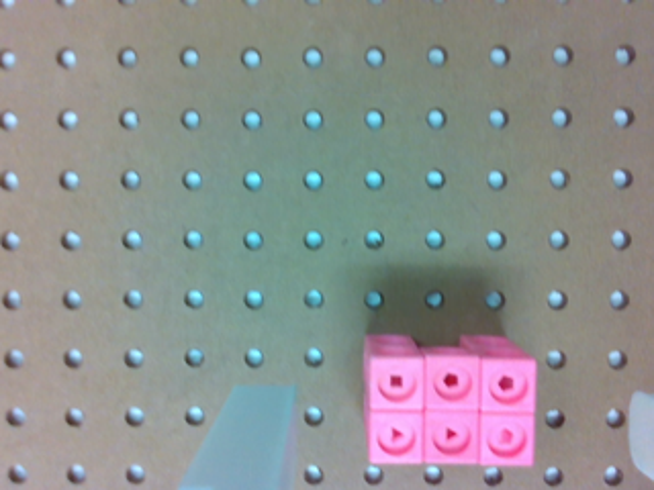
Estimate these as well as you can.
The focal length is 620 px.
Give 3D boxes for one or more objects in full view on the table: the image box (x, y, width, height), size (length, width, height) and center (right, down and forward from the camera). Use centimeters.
- pink plastic cube block: [366, 343, 59, 67], [2.1, 2.0, 4.0], [2.4, 4.7, 24.3] cm

